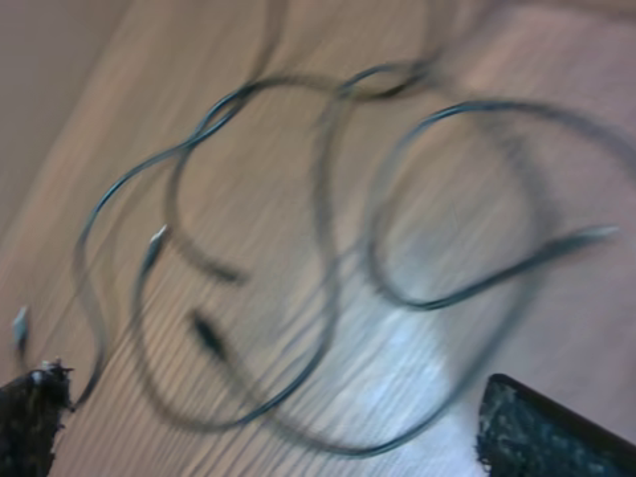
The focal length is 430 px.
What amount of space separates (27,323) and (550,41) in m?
0.513

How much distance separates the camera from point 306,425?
27.4 cm

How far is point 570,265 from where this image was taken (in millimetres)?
233

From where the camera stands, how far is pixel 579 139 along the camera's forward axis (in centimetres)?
24.3

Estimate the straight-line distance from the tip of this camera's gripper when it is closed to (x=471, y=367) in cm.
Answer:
17.8

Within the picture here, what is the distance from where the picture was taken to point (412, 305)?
26.2 centimetres

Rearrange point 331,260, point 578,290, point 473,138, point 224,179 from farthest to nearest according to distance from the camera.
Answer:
point 224,179 → point 331,260 → point 473,138 → point 578,290

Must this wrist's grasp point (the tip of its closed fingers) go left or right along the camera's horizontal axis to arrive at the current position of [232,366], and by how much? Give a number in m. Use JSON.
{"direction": "left", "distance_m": 0.053}

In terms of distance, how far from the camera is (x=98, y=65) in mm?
464

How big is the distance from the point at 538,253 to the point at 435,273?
0.177 feet

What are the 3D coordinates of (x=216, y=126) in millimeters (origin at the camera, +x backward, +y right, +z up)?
(-363, -88, 96)

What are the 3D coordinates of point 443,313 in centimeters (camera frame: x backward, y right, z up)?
(-25.4, 7.1, -4.3)

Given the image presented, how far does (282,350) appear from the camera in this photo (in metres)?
0.292

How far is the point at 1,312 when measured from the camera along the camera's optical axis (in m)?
0.451

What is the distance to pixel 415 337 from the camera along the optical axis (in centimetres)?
25.8

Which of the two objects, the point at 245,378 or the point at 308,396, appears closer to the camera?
the point at 308,396

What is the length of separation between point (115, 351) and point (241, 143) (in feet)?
0.691

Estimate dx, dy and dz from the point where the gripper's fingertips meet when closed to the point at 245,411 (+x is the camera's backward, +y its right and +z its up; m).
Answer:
(-0.200, -0.041, -0.085)

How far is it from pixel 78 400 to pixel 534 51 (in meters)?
0.440

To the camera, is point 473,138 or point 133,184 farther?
point 133,184

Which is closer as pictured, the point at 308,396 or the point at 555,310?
the point at 555,310

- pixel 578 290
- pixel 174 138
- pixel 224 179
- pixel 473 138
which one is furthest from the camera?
pixel 174 138

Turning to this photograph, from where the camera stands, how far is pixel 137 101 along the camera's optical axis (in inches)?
16.49

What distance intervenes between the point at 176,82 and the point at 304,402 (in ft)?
1.009

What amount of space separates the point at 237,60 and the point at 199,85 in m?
0.044

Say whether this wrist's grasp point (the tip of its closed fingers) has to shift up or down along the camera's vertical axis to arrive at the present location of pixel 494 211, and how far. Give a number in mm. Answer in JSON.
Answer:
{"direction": "up", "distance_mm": 50}

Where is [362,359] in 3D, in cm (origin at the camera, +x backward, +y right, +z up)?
(-26.8, 2.6, -7.4)
